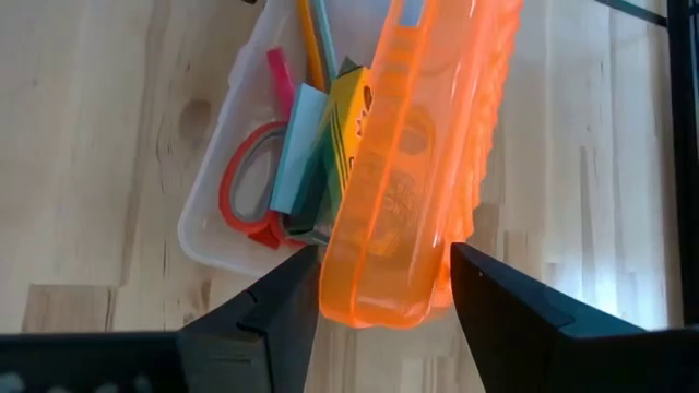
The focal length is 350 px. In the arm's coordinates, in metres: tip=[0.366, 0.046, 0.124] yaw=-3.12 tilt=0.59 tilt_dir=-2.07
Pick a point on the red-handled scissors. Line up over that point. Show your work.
Red-handled scissors: pixel (246, 179)
Where the gripper would land: (389, 257)
Error right in the image ≈ -0.042 m
Error up in the image ≈ 0.046 m
Image right, in the arm's axes = (cos(yaw), sin(yaw)) = (cos(-3.12), sin(-3.12)) = (-1.000, -0.022)
Image up, in the arm's axes = (-sin(yaw), cos(yaw)) = (0.022, -1.000)
Move = error right · image right + error up · image up = -0.042 · (-1.000, -0.022) + 0.046 · (0.022, -1.000) = (0.043, -0.045) m
New position = tip + move = (0.366, 0.046) + (0.043, -0.045) = (0.409, 0.001) m
Distance to move = √(0.043² + (-0.045)²) = 0.062 m
Lined up before the move (within 0.02 m)? 0.062 ≥ 0.02, so no
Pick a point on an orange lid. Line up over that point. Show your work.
Orange lid: pixel (421, 153)
Where the gripper would land: (389, 257)
Error right in the image ≈ 0.003 m
Error up in the image ≈ 0.029 m
Image right, in the arm's axes = (cos(yaw), sin(yaw)) = (cos(-3.12), sin(-3.12)) = (-1.000, -0.022)
Image up, in the arm's axes = (-sin(yaw), cos(yaw)) = (0.022, -1.000)
Move = error right · image right + error up · image up = 0.003 · (-1.000, -0.022) + 0.029 · (0.022, -1.000) = (-0.002, -0.029) m
New position = tip + move = (0.366, 0.046) + (-0.002, -0.029) = (0.364, 0.017) m
Distance to move = √((-0.002)² + (-0.029)²) = 0.029 m
Lined up before the move (within 0.02 m)? 0.029 ≥ 0.02, so no
